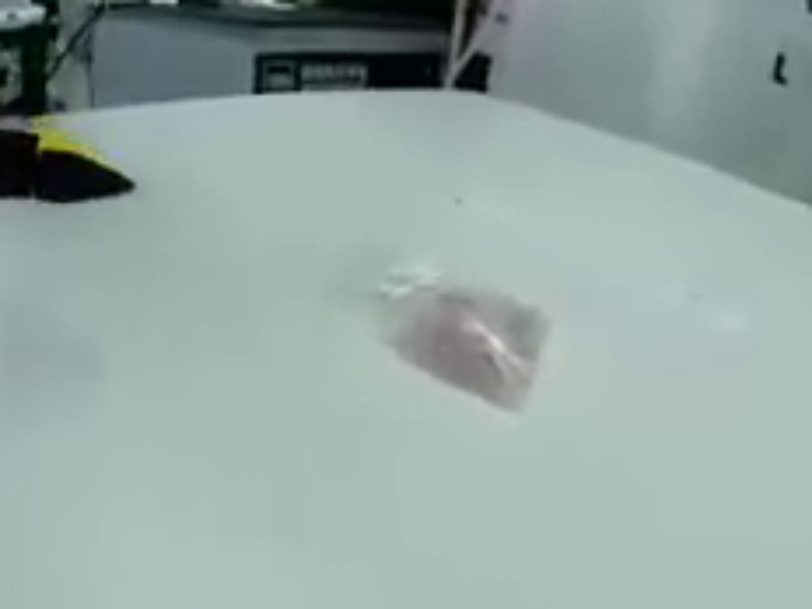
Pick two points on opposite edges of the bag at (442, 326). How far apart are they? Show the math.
True size ≈ 9.5 cm
Edge pixels: (381, 302), (537, 364)
Apparent size = √((537 − 381)² + (364 − 302)²) = 168 px
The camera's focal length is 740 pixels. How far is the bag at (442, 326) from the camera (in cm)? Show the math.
Depth = focal length × true size ÷ apparent size = 740 × 9.5 ÷ 168 = 41.8 cm
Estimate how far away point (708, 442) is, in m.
0.328
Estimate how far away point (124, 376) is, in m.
0.336
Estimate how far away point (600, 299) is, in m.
0.473
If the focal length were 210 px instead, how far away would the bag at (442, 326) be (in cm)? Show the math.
Depth = focal length × true size ÷ apparent size = 210 × 9.5 ÷ 168 = 11.9 cm
